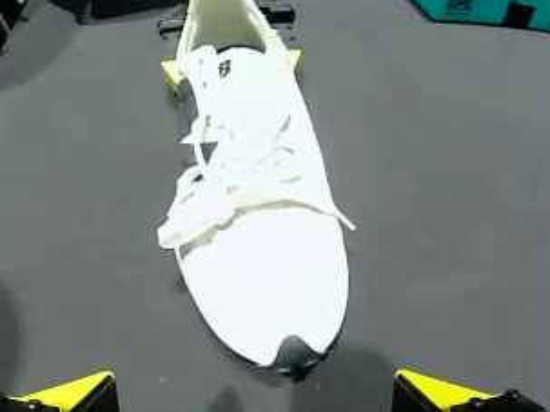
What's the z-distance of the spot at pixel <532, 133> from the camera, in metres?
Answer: The spot at pixel <532, 133> is at a depth of 0.334 m.
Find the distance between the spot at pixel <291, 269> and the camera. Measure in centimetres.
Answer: In camera coordinates, the spot at pixel <291, 269> has a depth of 19.7 cm.
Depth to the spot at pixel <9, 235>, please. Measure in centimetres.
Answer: The spot at pixel <9, 235> lies at roughly 28.1 cm from the camera.
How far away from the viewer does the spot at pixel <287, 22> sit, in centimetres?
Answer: The spot at pixel <287, 22> lies at roughly 35.5 cm from the camera.
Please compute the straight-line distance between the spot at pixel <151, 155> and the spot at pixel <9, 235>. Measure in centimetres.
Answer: The real-world distance between the spot at pixel <151, 155> and the spot at pixel <9, 235> is approximately 14.8 cm.
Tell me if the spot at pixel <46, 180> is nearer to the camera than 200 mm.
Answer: nope
